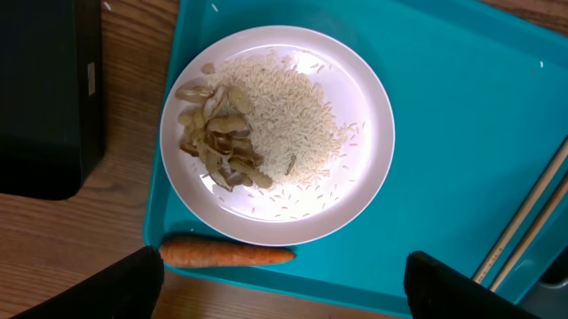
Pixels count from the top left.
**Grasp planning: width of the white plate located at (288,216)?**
18.3 centimeters

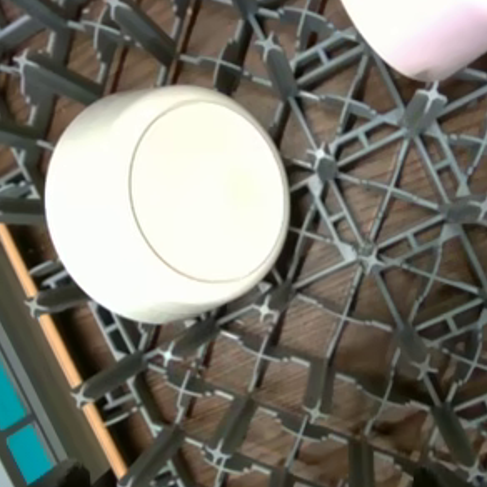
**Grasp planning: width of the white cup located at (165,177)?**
11.2 centimeters

